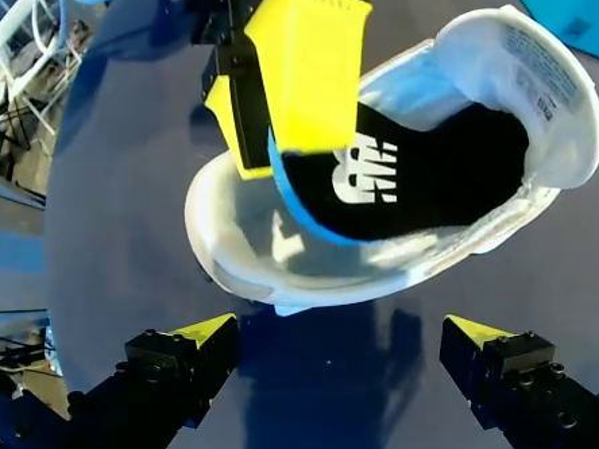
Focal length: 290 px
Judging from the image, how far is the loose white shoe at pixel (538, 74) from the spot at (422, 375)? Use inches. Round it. Measured in 3D, the distance from the loose white shoe at pixel (538, 74) to the spot at (422, 375) is 8 inches.
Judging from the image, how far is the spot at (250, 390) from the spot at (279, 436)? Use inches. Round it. Measured in 3D, the distance from the spot at (250, 390) to the spot at (279, 436) is 2 inches.
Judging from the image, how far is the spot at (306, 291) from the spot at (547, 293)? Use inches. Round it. Measured in 3D, the distance from the spot at (306, 291) to the spot at (547, 293) is 9 inches.
